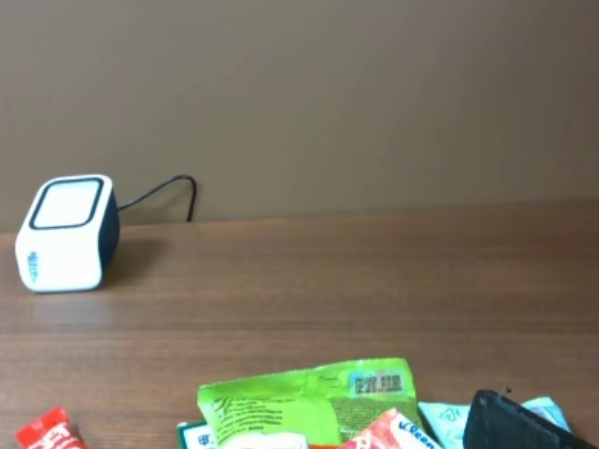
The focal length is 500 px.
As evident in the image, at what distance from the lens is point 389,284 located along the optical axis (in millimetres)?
482

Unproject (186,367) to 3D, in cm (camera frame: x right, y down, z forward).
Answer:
(-8.9, 11.2, 38.1)

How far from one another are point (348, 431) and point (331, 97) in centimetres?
39.7

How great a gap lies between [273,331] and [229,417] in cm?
14.7

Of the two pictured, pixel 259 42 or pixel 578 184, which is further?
pixel 578 184

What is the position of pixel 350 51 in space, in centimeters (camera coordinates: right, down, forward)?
(5.3, -18.9, 55.7)

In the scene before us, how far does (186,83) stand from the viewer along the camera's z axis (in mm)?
566

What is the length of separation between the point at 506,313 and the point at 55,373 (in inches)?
14.64

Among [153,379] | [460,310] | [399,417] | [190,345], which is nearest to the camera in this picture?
[399,417]

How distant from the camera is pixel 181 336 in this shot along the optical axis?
16.45 inches

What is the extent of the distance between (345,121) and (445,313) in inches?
10.14

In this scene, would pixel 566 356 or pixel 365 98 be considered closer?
pixel 566 356

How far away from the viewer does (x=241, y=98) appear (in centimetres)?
57.6

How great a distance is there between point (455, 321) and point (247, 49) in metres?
0.353

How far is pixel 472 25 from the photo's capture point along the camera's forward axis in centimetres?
55.0

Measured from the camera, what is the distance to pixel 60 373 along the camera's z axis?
37.7 centimetres

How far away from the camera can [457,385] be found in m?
0.361

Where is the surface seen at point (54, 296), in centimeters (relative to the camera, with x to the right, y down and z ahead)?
(-25.2, 7.4, 48.1)

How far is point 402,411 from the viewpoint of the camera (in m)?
0.298

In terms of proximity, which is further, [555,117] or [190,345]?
[555,117]

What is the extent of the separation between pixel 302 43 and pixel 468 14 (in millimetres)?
171

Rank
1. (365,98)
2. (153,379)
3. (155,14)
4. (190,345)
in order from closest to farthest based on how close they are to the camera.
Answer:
(153,379) → (190,345) → (155,14) → (365,98)

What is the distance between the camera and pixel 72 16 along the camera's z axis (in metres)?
0.528
